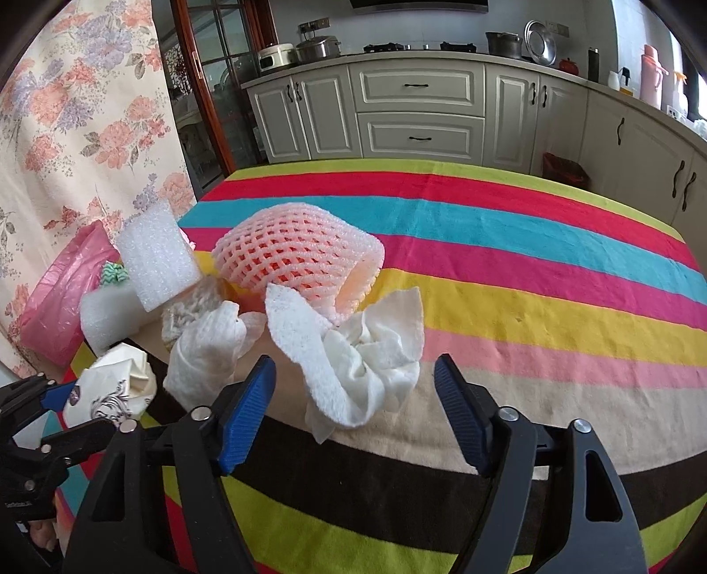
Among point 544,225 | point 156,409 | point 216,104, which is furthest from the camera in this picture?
point 216,104

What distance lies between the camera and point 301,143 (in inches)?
64.71

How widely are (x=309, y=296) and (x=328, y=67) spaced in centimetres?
165.0

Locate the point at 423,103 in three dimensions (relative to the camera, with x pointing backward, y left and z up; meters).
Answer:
(-1.187, -0.375, 1.025)

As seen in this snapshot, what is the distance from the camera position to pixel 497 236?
0.715 feet

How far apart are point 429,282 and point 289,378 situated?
118mm

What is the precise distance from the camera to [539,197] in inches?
9.96

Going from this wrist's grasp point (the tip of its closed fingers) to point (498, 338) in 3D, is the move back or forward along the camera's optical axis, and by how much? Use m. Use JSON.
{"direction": "forward", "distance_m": 0.026}

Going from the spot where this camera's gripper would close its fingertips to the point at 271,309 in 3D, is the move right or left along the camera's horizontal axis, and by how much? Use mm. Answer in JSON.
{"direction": "left", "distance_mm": 33}

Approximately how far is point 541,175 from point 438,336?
1617mm

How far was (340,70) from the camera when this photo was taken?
1173 mm

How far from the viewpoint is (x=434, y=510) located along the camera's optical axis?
0.098 m

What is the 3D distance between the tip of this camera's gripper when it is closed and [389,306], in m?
0.034

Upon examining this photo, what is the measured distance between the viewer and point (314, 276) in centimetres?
15.1

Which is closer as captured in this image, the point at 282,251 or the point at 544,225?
the point at 282,251

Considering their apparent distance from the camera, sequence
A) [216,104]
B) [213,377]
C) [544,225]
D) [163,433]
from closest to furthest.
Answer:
[163,433]
[213,377]
[544,225]
[216,104]

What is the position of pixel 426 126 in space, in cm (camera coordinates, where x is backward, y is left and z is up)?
(-129.0, -40.2, 92.5)

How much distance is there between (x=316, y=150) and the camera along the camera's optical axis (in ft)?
5.440

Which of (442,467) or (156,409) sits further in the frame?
(156,409)

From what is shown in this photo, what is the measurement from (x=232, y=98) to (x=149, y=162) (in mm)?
1660

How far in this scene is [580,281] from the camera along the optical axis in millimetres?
170

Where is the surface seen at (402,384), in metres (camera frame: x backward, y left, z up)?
(-0.124, -0.023, -0.044)

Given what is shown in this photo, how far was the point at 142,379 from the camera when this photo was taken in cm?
12.3

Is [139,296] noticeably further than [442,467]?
Yes

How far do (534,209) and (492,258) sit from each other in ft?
0.361

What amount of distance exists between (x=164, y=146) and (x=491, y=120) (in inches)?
57.52

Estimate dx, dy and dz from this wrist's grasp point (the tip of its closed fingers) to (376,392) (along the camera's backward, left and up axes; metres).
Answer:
(0.016, -0.008, -0.008)
